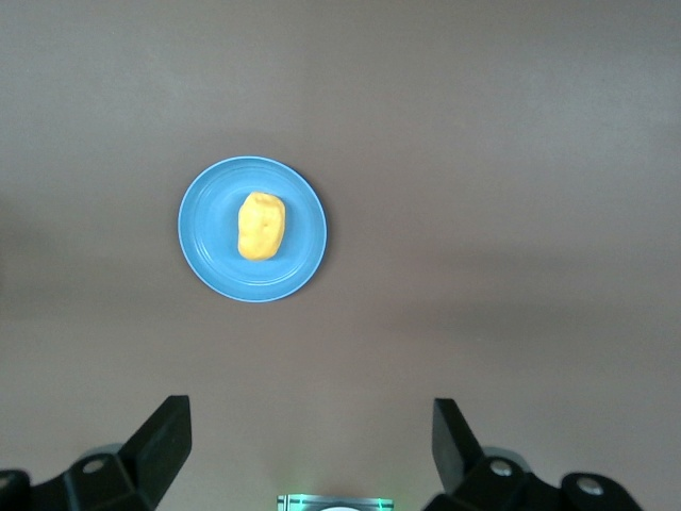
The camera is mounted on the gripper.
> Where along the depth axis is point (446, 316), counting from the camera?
Around 60.6 centimetres
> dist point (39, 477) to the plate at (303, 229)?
Around 61.1 centimetres
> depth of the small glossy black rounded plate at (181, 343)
Not found
